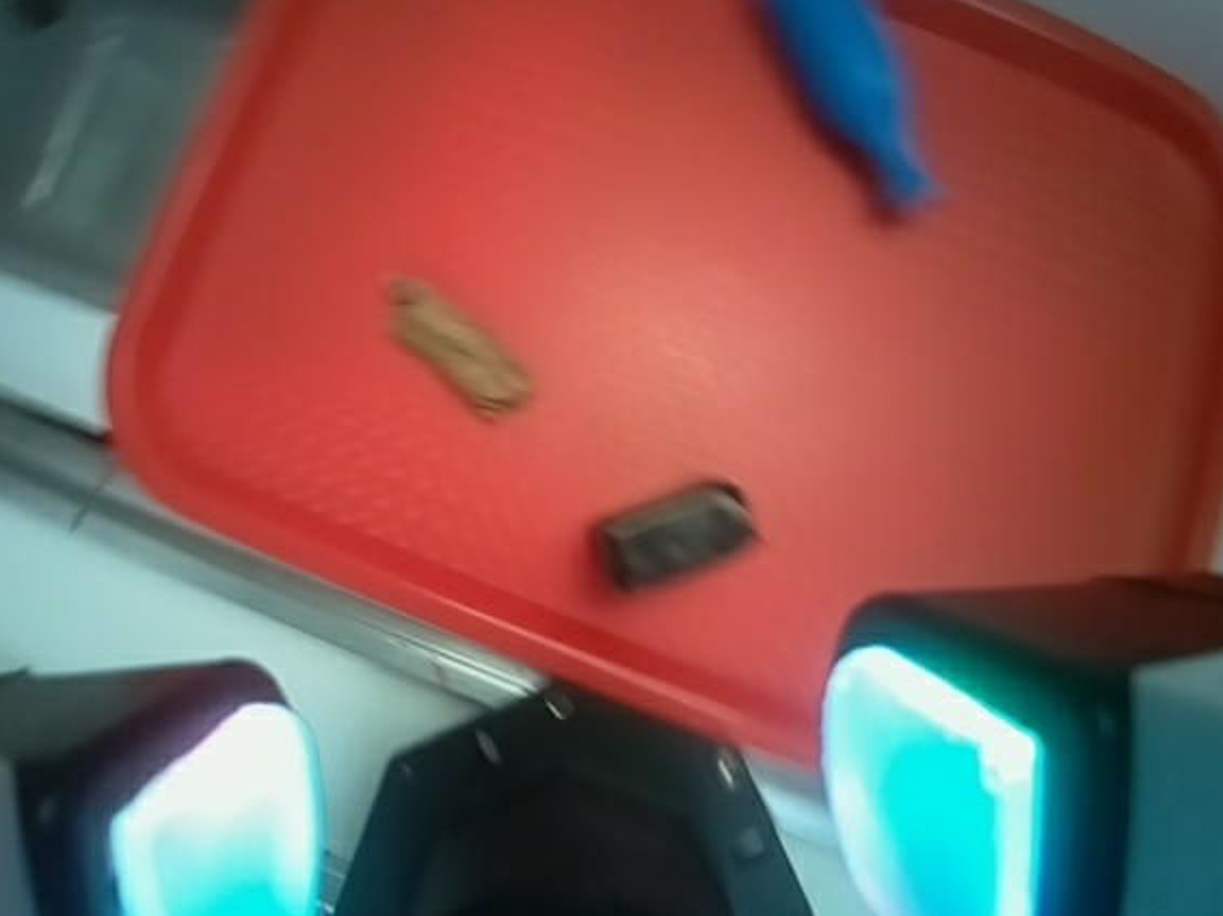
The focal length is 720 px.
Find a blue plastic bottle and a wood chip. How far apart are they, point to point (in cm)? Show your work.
Blue plastic bottle: at (841, 65), depth ≈ 25.1 cm
Wood chip: at (459, 346), depth ≈ 25.6 cm
Offset in the image plane ≈ 17.2 cm
Depth offset = 25.6 - 25.1 = 0.5 cm
Straight-line distance = √(offset in the image plane² + depth offset²) = √(17.2² + 0.5²) = 17.2 cm
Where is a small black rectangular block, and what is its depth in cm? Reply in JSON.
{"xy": [675, 534], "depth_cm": 22.4}
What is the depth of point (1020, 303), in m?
0.258
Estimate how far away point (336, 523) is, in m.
0.251
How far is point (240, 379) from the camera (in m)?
0.256
